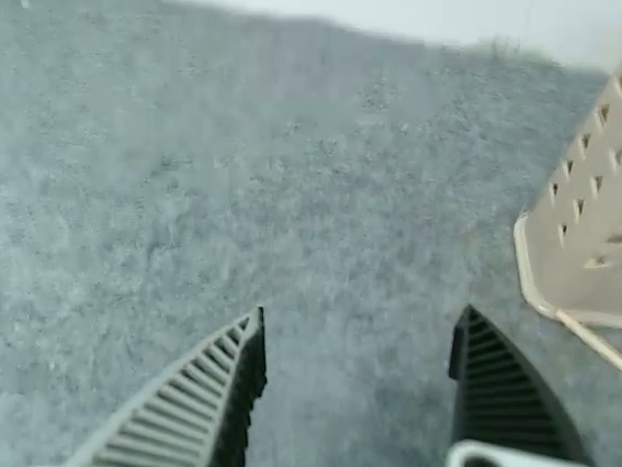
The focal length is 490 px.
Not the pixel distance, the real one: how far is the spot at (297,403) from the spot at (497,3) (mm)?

about 350 millimetres

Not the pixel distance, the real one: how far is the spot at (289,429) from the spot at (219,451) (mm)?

about 135 millimetres

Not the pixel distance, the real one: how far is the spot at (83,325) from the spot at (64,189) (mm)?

about 87 millimetres

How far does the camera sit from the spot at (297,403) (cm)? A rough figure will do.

about 22 centimetres

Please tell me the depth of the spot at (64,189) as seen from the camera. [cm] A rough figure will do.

about 28 centimetres

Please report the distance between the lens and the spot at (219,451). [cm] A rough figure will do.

about 9 centimetres

